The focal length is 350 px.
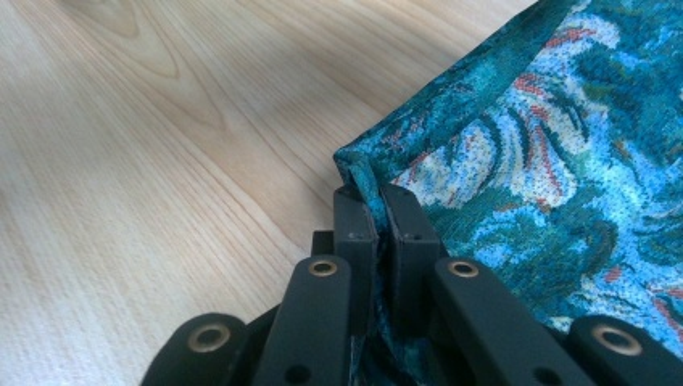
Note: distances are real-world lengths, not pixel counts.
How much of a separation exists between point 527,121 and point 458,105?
0.076ft

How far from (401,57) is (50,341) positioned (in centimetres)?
17.5

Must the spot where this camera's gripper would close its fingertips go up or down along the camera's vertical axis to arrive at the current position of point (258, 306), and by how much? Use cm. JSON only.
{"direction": "down", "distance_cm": 2.7}

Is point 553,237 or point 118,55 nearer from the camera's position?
point 553,237

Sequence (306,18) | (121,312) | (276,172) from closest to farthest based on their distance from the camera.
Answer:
(121,312)
(276,172)
(306,18)

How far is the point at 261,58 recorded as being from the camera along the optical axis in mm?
167

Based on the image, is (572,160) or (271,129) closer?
(572,160)

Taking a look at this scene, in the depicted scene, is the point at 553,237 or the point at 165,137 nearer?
the point at 553,237

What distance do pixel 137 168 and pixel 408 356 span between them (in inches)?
4.64

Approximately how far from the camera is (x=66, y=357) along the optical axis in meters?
0.10

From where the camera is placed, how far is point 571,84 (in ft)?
0.44

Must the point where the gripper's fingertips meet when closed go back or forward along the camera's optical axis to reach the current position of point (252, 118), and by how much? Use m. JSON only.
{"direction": "forward", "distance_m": 0.036}

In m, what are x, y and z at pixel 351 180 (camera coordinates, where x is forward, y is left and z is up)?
(0.101, -0.003, 0.004)

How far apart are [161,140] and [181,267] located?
2.21 inches

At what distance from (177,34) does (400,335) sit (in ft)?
0.57

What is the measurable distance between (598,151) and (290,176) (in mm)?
106

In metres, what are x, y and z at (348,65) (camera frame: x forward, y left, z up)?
(0.167, -0.004, 0.062)

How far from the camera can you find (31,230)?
0.12 metres

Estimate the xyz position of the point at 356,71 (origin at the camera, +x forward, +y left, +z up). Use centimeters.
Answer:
(16.5, -0.8, 5.8)

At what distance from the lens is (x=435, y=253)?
0.07 m

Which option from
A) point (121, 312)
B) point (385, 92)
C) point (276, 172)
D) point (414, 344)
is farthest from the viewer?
point (385, 92)

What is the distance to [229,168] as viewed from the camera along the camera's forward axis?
0.445ft

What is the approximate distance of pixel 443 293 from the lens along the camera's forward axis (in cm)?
6.5

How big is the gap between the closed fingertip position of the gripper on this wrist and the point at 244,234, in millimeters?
44

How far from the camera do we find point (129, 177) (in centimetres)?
13.2

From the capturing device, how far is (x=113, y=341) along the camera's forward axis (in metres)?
0.10

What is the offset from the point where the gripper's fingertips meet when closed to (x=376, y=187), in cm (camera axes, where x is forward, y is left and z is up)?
(-1.2, -0.1, 1.0)
